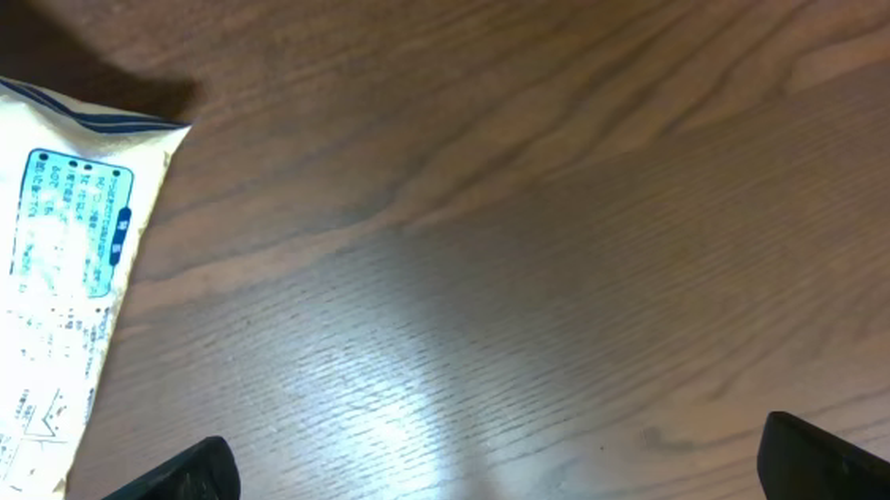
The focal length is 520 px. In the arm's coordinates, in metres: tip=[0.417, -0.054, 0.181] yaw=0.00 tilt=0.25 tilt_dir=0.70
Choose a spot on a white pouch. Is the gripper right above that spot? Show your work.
White pouch: at (73, 155)
Going straight down, the gripper lands at: (417, 255)
Error right in the picture ≈ -0.133 m
Error up in the picture ≈ 0.052 m
Picture right, in the arm's axes = (cos(yaw), sin(yaw)) = (cos(0.00), sin(0.00)) = (1.000, 0.000)
Picture up, in the arm's axes = (-sin(yaw), cos(yaw)) = (0.000, 1.000)
Move = error right * picture right + error up * picture up = -0.133 * (1.000, 0.000) + 0.052 * (0.000, 1.000) = (-0.133, 0.052) m
Target = tip + move = (0.417, -0.054) + (-0.133, 0.052) = (0.284, -0.002) m
Distance to move = sqrt((-0.133)^2 + 0.052^2) = 0.143 m
Lined up (within 0.02 m)? 0.143 >= 0.02, so no
